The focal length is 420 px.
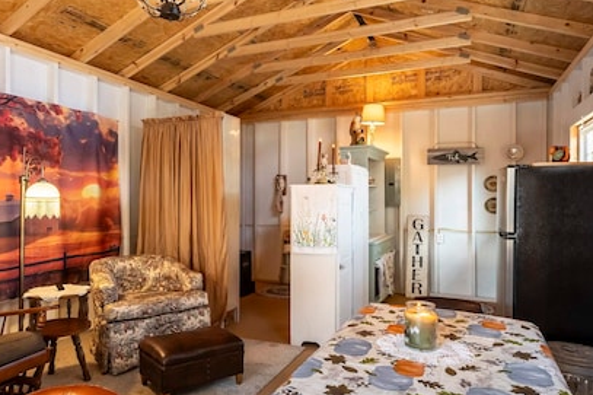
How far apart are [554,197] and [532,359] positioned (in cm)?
190

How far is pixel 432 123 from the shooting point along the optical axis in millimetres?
6538

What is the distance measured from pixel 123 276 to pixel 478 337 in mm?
3167

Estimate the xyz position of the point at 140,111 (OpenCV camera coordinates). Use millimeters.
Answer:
(-2012, -1092, 5227)

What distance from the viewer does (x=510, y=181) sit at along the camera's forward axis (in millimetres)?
3346

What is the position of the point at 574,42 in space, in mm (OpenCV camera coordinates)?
(2651, -1474, 4405)

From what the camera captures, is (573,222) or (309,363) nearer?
(309,363)

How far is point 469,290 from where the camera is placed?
245 inches

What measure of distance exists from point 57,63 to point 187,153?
1.56 metres

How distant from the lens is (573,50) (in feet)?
15.0

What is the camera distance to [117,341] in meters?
3.23

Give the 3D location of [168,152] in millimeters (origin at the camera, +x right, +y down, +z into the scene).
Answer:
(-1486, -511, 4691)

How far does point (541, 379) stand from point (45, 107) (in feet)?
14.1

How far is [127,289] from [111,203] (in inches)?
46.9

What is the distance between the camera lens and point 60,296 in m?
3.20

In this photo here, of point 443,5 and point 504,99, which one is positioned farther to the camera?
point 504,99

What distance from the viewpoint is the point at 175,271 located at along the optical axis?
13.5 ft

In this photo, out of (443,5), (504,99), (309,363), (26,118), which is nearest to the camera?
(309,363)

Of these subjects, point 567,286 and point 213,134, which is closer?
point 567,286

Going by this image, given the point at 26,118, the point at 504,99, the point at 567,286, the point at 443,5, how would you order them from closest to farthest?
the point at 567,286, the point at 26,118, the point at 443,5, the point at 504,99

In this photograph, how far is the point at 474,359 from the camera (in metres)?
1.58

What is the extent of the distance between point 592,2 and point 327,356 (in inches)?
136

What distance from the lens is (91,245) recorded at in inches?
169
